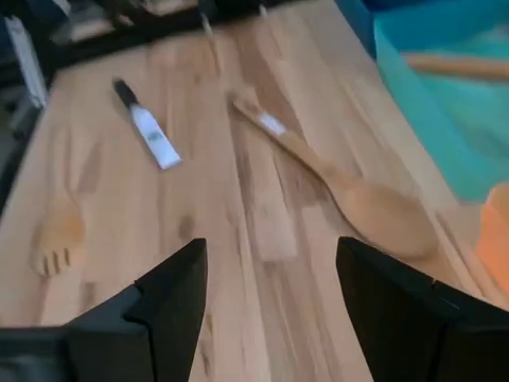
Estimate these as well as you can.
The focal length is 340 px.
the wooden spoon at <385, 215> left/right of gripper: right
gripper lateral delta to the handle at <288, 141>: 4.0cm right
fingertip advance needed to reach the handle at <288, 141>: 30.4cm
